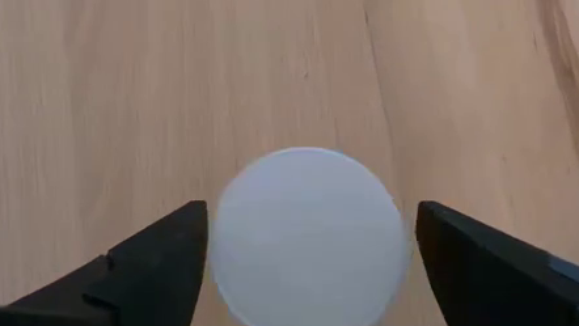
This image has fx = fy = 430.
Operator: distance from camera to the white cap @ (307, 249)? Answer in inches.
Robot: It's 3.8in away.
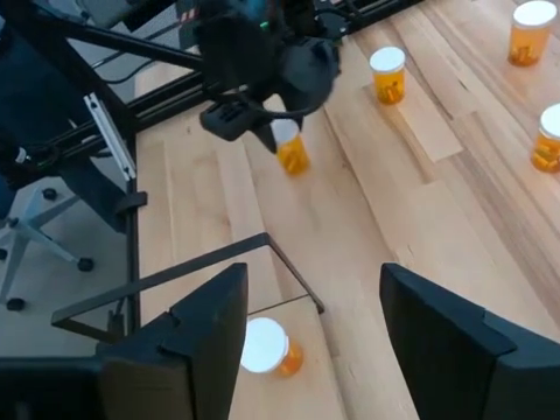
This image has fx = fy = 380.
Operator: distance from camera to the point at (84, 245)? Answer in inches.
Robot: It's 69.4in away.
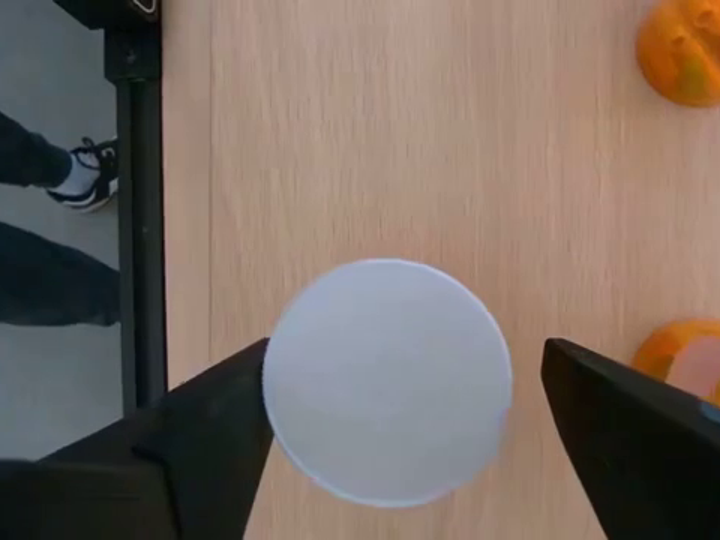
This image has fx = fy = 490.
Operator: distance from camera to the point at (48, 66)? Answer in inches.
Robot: It's 41.1in away.
